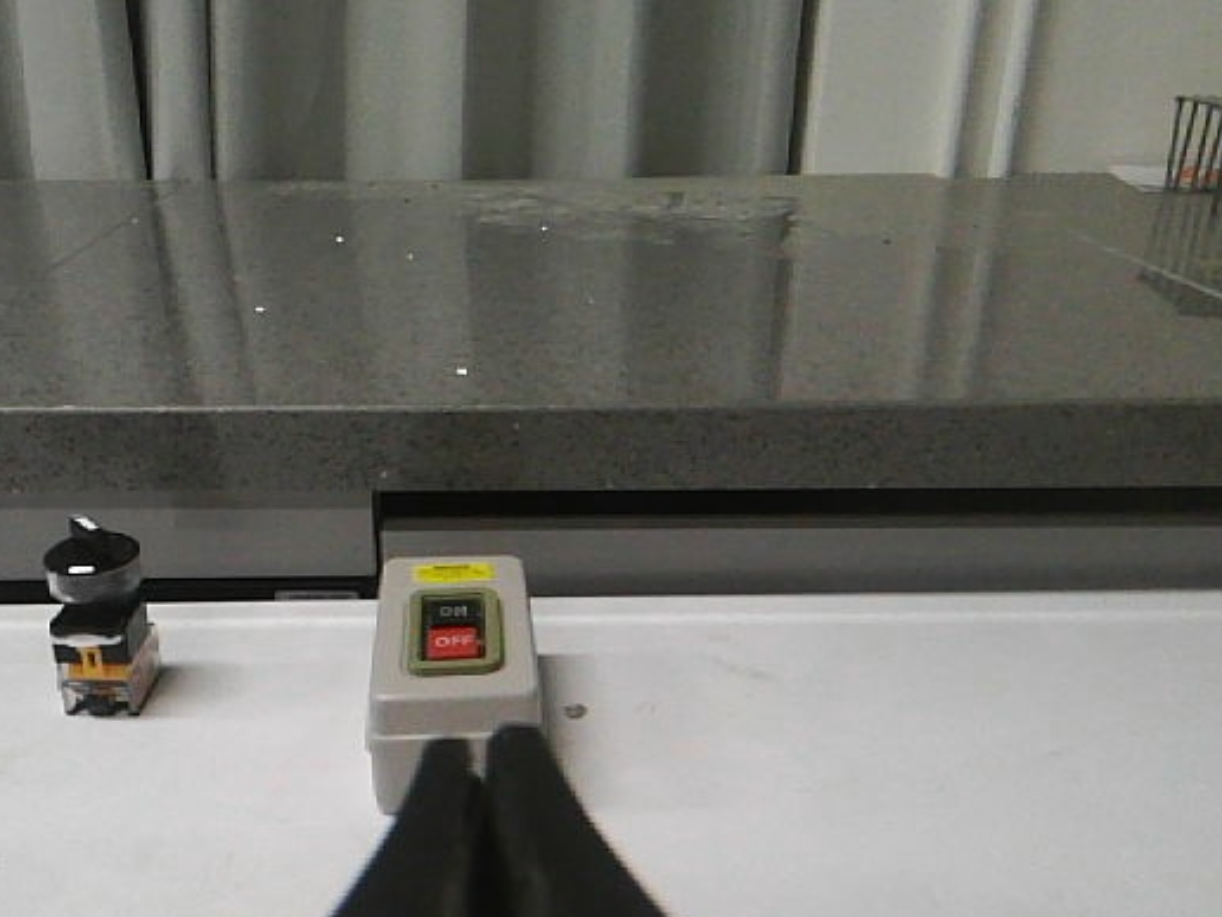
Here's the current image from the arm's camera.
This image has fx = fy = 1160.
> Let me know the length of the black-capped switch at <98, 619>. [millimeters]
76 millimeters
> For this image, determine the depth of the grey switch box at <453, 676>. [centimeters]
40.0 centimeters
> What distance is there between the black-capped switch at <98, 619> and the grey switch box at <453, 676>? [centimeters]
14.4 centimeters
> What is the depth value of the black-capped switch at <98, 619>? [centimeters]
44.6 centimeters
